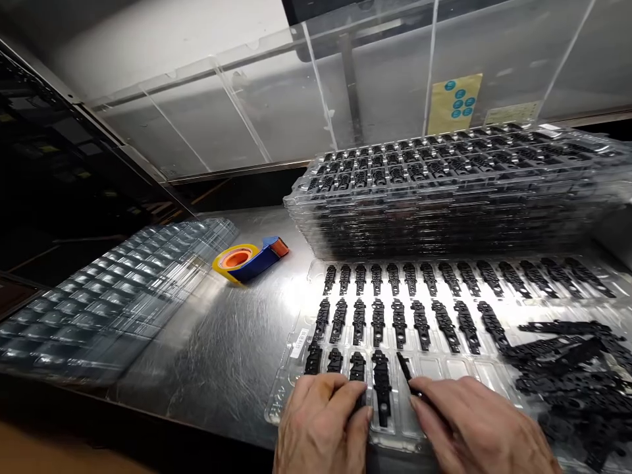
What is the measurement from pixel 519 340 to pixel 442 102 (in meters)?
0.584

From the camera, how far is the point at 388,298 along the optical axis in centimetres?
34.5

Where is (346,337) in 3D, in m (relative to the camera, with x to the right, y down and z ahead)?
(0.046, 0.201, 0.307)

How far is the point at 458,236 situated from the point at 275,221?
0.519m

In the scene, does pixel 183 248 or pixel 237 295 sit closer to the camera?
pixel 237 295

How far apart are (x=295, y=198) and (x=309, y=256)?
0.196 metres

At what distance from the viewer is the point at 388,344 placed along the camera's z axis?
286 mm

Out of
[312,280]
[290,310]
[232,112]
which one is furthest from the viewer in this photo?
[232,112]

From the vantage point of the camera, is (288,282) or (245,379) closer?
(245,379)

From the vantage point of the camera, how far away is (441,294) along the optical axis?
32.7 centimetres

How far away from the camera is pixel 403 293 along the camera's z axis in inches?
13.67

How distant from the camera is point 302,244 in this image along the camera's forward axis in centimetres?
53.9

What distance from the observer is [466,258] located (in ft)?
1.200

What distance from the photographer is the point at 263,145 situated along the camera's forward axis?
59.6 cm

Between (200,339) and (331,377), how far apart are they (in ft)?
0.912

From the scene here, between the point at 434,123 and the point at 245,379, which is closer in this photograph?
the point at 245,379

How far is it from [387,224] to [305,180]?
0.651ft

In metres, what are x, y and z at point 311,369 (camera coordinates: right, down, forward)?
(-0.006, 0.240, 0.280)

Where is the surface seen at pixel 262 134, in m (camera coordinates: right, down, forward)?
(-0.142, -0.364, 0.571)

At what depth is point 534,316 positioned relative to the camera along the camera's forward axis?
0.269m

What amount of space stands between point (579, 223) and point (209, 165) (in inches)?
35.63

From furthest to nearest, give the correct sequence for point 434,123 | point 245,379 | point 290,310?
point 434,123 → point 290,310 → point 245,379

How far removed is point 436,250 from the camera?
39.1cm
